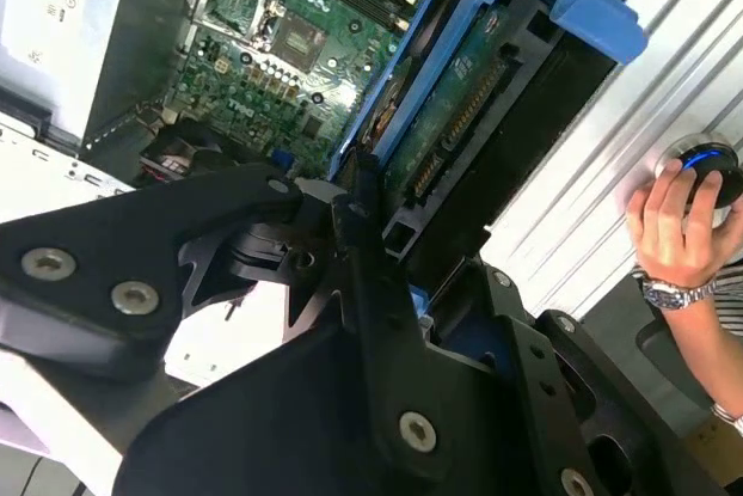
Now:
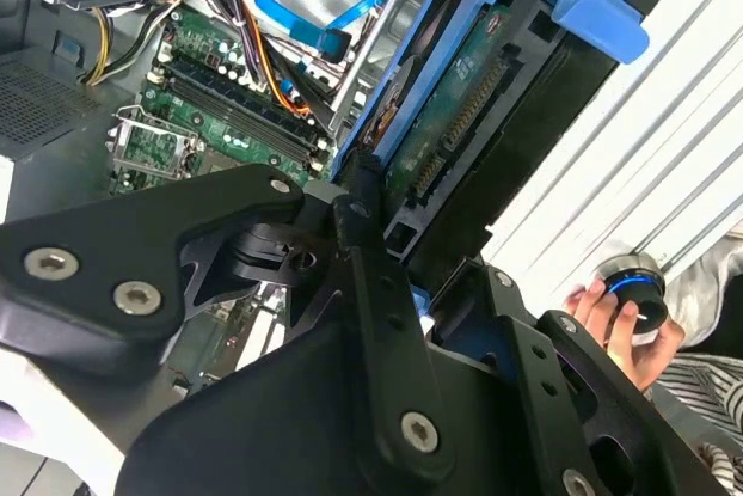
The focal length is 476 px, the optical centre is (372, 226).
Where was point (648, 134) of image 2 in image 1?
out of view
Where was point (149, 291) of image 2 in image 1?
on the gripper
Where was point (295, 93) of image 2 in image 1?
out of view
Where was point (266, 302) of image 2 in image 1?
hidden
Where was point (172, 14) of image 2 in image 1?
out of view
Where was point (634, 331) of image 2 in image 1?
[710, 205]
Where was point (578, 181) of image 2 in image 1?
[656, 50]
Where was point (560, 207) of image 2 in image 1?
[636, 81]
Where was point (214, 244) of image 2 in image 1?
on the gripper
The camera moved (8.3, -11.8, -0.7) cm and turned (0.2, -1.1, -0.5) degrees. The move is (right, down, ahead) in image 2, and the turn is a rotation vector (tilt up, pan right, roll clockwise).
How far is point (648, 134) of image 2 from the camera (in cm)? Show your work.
Same point in image 1: out of view, so can't triangulate
Depth by eye: about 41.4 cm
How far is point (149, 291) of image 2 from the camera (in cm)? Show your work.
Same point in image 1: it moves with the camera, so can't triangulate
Depth by eye: about 6.8 cm
